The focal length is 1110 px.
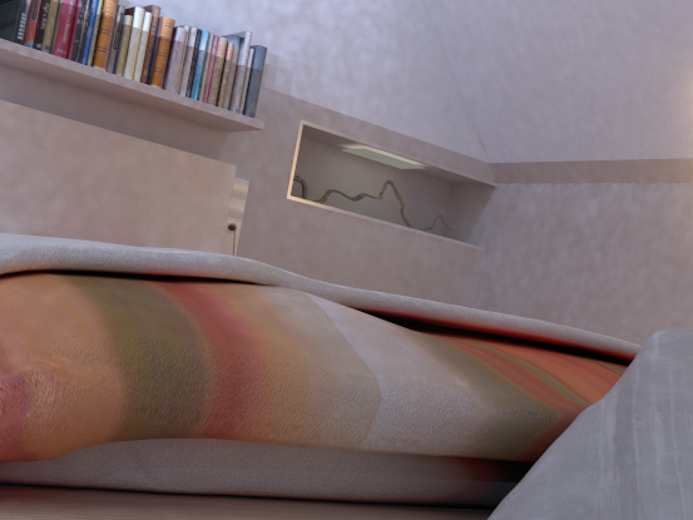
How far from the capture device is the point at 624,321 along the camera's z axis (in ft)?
13.3

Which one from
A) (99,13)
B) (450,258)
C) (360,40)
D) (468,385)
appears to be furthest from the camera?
(450,258)

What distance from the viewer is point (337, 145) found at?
4589mm

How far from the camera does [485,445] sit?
772 millimetres

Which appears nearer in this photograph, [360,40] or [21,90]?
[21,90]

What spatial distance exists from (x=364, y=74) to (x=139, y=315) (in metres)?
3.76

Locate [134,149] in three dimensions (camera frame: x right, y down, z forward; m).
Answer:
(-0.68, -0.35, 3.69)

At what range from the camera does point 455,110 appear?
4.61 meters

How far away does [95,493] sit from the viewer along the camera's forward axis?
0.66m

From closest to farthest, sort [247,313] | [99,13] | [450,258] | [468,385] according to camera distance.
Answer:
[247,313]
[468,385]
[99,13]
[450,258]

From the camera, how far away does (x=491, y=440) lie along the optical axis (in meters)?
0.77

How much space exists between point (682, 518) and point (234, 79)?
332cm

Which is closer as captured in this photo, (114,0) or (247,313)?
(247,313)

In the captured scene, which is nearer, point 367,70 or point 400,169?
point 367,70

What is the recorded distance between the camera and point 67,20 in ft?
11.3

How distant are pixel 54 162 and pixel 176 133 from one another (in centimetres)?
49

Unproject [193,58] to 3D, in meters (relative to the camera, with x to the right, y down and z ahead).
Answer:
(-0.49, -0.65, 3.69)

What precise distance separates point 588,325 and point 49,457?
3.76 m

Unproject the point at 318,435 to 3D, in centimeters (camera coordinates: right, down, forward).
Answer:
(-2, 11, 69)

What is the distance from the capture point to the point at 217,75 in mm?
3739

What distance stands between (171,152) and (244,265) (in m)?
3.05

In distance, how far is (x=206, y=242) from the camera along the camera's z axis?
3.85 metres

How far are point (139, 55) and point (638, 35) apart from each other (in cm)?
165
